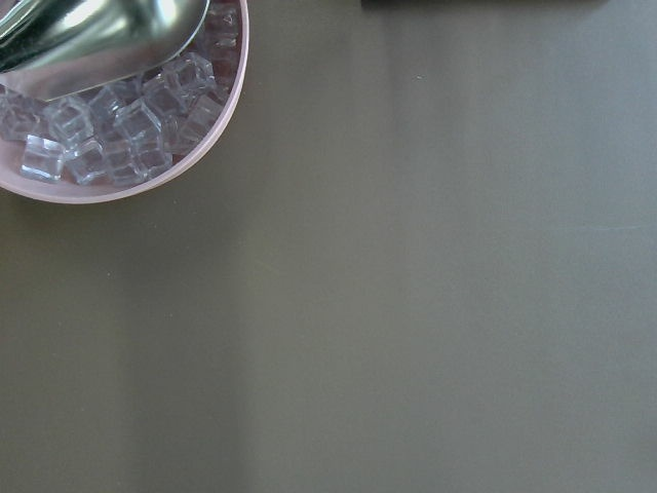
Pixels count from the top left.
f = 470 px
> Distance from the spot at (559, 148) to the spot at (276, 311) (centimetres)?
I get 25.5cm.
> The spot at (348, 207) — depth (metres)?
Depth: 0.367m.
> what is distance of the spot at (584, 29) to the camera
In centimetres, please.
Estimated at 36.9cm.
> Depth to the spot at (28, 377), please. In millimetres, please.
About 364mm from the camera.
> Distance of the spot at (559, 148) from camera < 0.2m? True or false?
false
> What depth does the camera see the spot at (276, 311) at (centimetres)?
It's about 36.8cm away.
